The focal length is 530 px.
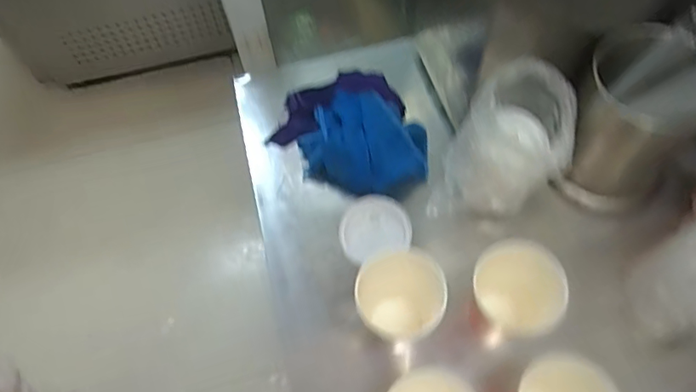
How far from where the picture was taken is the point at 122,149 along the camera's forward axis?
5.741 feet

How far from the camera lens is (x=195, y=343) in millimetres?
1473

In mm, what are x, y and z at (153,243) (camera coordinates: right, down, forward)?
(-614, 149, 1668)

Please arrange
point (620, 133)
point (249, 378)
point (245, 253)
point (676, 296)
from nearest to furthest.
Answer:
point (676, 296), point (620, 133), point (249, 378), point (245, 253)

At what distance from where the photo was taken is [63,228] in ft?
5.501

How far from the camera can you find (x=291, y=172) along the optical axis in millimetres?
705

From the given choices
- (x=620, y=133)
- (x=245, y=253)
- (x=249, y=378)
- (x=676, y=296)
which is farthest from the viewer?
(x=245, y=253)

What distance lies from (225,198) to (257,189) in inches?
41.38

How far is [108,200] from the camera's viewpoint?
1710 millimetres

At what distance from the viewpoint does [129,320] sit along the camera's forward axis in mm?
1536

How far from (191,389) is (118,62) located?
1.023 metres

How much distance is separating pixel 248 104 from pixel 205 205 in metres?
1.039

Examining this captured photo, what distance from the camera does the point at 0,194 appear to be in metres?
1.683

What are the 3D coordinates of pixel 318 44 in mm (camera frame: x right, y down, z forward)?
(-61, -312, 1091)

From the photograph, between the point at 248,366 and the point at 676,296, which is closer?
the point at 676,296

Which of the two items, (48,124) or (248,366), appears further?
(48,124)

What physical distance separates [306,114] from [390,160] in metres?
0.150

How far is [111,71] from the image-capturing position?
67.60 inches

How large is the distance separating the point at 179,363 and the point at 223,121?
769 mm

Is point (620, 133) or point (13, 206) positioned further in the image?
point (13, 206)

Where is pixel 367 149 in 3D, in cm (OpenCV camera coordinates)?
(2.4, -5.8, 66.1)

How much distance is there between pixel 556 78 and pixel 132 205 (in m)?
1.479

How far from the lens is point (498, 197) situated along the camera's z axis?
594 mm
